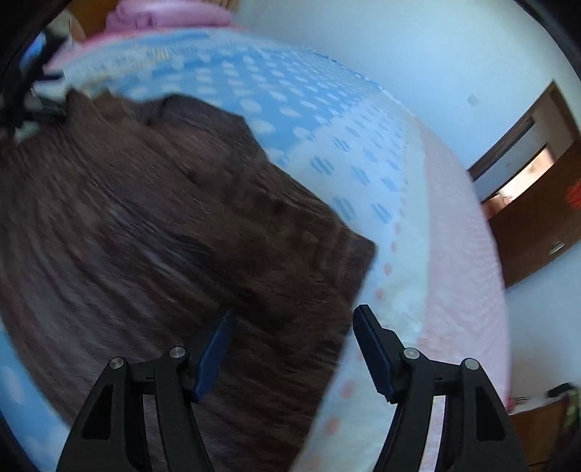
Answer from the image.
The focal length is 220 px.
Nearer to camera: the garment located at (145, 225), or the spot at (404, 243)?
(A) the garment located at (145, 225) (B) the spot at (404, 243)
(A)
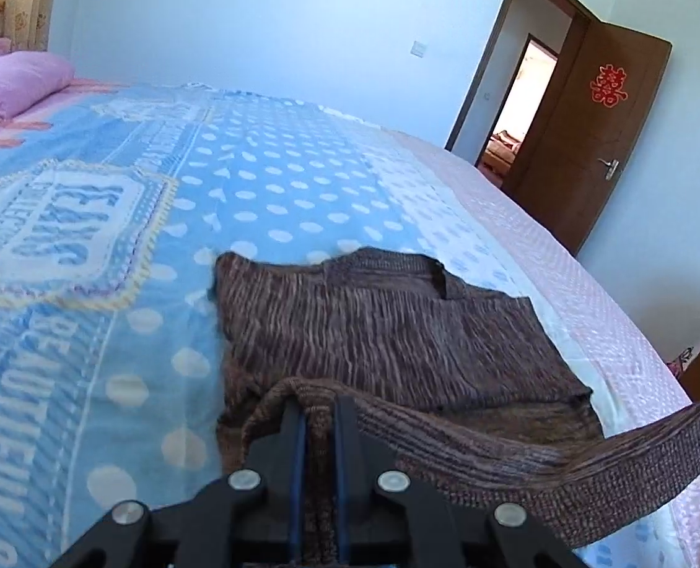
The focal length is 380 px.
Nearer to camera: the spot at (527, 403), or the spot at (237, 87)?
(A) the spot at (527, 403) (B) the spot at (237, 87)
(A)
